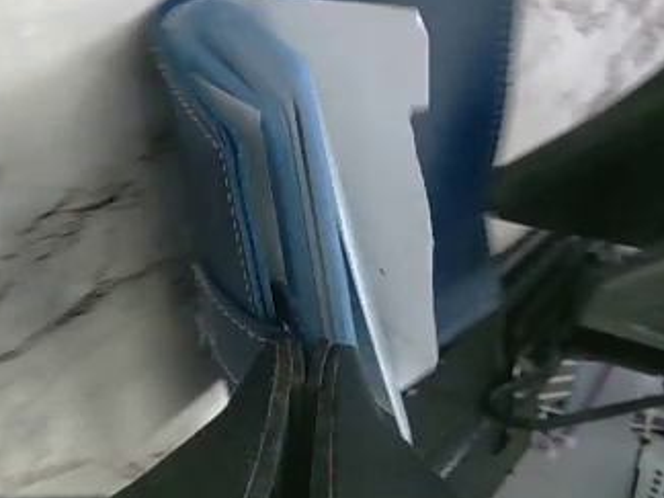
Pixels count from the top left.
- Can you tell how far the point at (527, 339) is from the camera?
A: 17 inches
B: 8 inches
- A: 17 inches
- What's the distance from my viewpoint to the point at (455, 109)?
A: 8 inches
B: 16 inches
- A: 8 inches
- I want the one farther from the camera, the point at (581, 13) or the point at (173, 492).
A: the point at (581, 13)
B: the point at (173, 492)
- A: the point at (581, 13)
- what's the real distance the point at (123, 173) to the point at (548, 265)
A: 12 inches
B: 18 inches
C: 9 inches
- A: 12 inches
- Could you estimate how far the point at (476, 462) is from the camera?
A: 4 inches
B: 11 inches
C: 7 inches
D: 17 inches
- D: 17 inches
